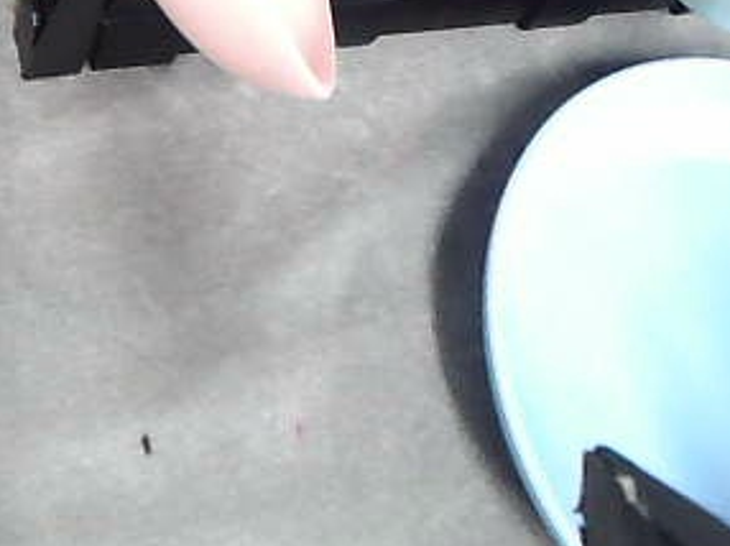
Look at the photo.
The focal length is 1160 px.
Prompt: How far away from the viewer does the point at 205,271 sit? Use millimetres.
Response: 311 mm.

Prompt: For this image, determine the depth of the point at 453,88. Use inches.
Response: 14.1 in.

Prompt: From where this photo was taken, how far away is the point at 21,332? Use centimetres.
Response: 28.7 cm.

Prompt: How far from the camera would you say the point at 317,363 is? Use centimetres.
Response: 32.0 cm.

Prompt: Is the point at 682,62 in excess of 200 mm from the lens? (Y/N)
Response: Y.

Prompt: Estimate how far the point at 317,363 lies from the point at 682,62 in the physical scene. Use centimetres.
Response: 15.3 cm.

